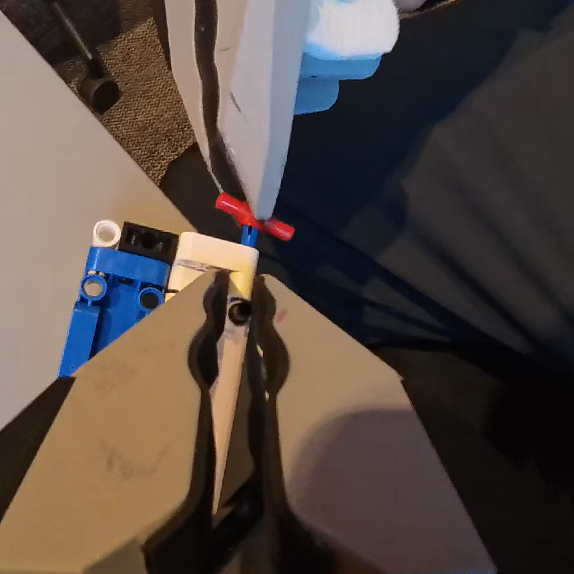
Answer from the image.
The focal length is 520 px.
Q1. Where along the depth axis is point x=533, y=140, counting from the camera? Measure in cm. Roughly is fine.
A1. 27

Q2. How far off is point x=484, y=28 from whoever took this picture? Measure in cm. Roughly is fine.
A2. 29

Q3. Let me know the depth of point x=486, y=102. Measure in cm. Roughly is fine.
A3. 28

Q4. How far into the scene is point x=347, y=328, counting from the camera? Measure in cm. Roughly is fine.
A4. 28

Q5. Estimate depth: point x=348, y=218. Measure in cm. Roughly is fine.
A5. 27

